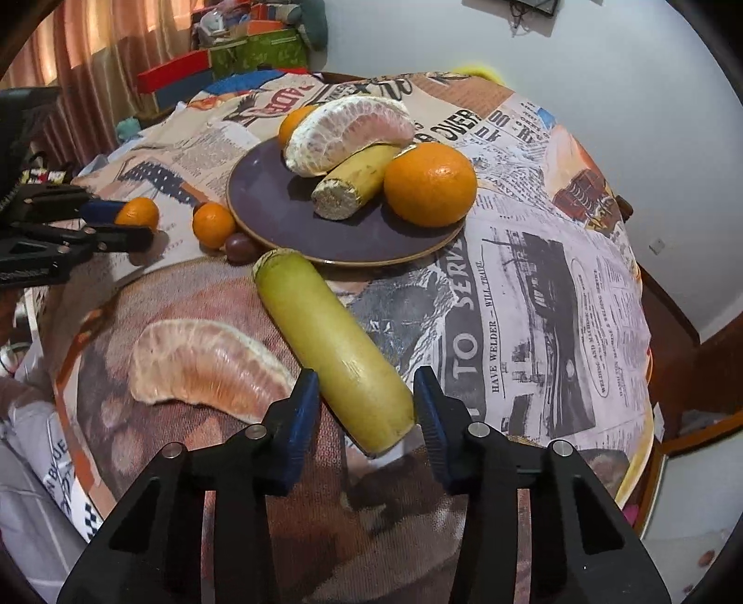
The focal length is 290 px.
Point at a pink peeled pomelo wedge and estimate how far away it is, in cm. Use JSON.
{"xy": [342, 127], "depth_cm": 18.7}
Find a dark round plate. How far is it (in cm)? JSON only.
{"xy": [269, 202], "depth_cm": 20.4}
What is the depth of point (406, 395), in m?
0.120
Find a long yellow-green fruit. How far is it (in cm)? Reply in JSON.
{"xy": [362, 389], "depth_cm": 11.7}
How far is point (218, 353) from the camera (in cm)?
12.1
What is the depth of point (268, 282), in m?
0.140
